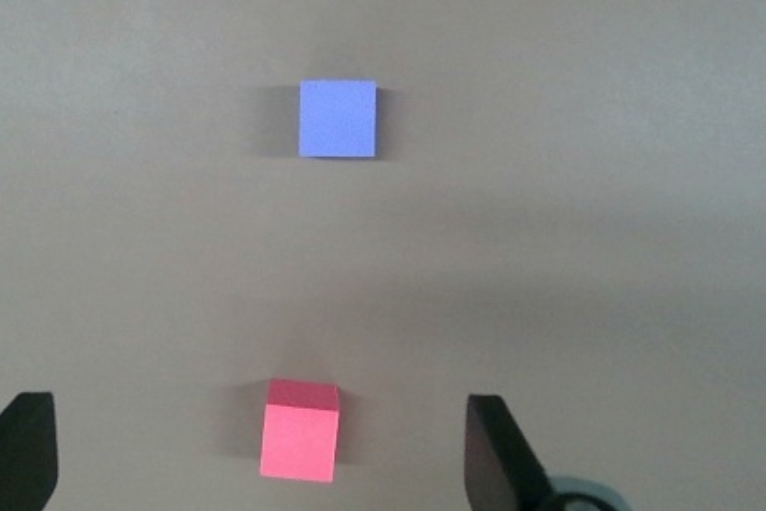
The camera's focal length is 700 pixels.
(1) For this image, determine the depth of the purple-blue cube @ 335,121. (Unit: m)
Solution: 0.555 meters
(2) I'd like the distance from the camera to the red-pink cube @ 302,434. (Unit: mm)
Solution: 570 millimeters
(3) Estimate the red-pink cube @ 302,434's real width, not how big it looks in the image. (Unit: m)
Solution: 0.062 meters
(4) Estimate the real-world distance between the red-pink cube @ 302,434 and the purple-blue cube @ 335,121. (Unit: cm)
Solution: 25.7 centimeters
